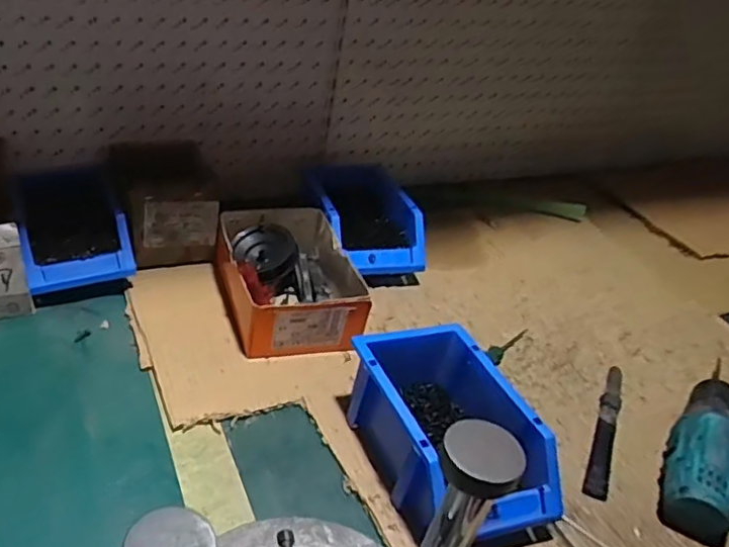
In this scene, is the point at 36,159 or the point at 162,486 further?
the point at 36,159

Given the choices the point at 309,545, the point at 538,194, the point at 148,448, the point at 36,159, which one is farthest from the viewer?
the point at 538,194

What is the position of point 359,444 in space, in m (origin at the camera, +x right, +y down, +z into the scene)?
(-0.008, 0.156, 0.561)

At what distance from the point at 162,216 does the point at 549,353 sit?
447mm

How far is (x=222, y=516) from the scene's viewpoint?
18.69 inches

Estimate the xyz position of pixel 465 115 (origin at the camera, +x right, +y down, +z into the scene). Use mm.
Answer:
(131, -216, 931)

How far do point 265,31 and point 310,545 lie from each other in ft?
1.880

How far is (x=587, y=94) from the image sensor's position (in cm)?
106.3

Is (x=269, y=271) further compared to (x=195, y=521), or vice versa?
(x=269, y=271)

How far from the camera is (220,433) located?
0.541 m

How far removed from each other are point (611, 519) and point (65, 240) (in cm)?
60.1

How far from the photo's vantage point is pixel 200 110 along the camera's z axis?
77.2 cm

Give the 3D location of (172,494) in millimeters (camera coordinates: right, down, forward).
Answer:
(-158, 182, 479)

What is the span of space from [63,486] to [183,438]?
10.9 centimetres

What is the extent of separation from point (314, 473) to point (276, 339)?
145mm

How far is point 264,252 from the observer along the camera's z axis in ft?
2.319

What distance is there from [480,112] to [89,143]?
0.535 meters

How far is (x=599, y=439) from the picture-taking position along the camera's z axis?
24.34 inches

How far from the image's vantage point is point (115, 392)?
553 mm

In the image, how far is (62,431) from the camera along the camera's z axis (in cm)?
50.6

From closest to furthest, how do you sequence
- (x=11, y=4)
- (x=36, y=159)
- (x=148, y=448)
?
(x=148, y=448), (x=11, y=4), (x=36, y=159)

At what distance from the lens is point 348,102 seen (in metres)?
0.851

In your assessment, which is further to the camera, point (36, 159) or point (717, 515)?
point (36, 159)
